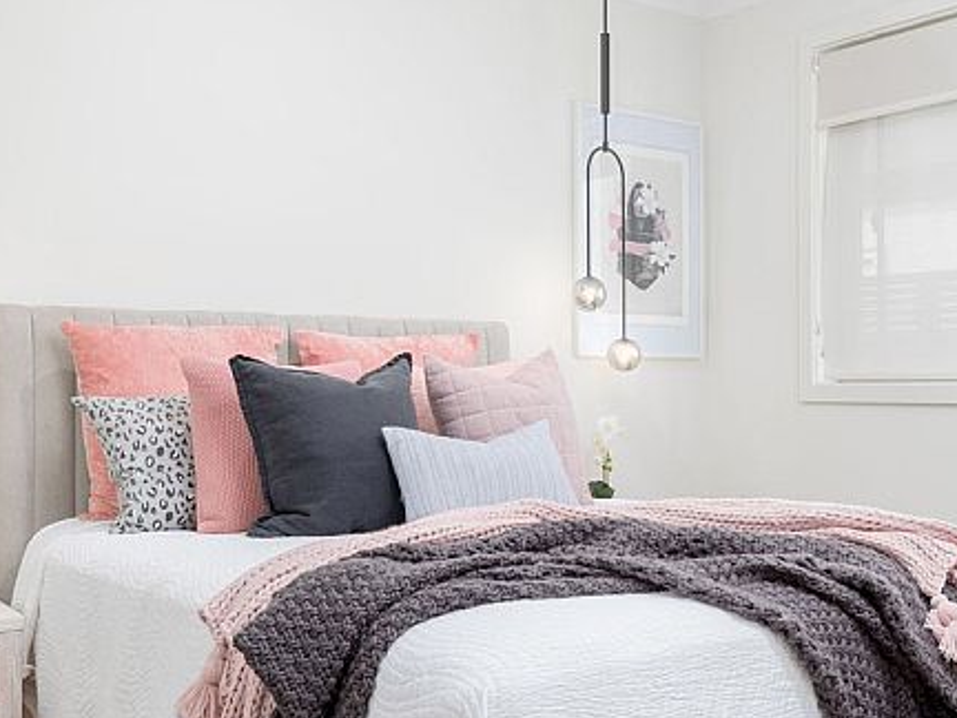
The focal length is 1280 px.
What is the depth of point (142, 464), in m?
3.084
